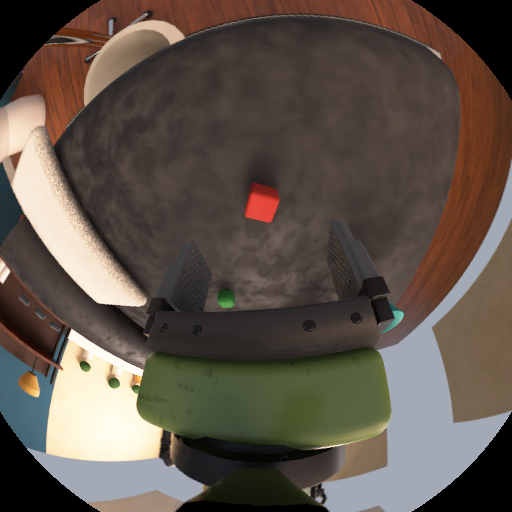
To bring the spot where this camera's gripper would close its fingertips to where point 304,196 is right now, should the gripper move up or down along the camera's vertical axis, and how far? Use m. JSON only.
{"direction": "up", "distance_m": 0.073}

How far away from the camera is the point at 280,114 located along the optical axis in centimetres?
15.0

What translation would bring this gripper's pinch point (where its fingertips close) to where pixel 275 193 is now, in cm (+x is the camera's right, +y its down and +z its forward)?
(1.7, -6.8, 6.8)

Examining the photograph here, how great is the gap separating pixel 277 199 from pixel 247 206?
35 millimetres

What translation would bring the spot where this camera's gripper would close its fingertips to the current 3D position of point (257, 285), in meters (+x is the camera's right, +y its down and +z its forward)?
(-0.003, 0.061, 0.220)

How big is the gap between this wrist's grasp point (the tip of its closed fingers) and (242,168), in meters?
0.122

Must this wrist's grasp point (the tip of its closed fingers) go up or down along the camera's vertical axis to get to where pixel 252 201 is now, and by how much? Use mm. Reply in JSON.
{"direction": "up", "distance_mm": 56}

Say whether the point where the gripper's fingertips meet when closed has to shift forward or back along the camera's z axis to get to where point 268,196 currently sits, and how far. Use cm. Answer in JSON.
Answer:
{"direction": "forward", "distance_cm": 5.8}

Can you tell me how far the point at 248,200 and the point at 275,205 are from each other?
3.0 cm

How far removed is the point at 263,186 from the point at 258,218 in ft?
0.131

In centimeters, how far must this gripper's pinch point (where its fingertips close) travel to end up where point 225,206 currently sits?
13.0

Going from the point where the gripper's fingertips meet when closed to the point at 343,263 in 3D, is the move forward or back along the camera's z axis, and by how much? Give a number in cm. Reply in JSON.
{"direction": "back", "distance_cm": 4.1}

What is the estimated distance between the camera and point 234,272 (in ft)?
1.072

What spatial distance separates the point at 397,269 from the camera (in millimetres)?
308

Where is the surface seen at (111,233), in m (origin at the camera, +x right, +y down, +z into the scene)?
(-0.279, -0.043, 0.269)

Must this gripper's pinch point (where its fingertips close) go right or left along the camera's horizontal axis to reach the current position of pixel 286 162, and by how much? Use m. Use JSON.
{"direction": "right", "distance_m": 0.030}

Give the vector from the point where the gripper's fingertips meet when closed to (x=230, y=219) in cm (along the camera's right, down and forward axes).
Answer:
(-4.1, -4.8, 11.8)

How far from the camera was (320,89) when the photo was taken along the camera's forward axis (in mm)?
124

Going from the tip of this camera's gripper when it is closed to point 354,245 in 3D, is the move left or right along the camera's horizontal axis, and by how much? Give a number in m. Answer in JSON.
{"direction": "right", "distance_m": 0.049}

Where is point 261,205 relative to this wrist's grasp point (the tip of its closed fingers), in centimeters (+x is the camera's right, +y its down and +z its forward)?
(0.1, -5.3, 6.4)
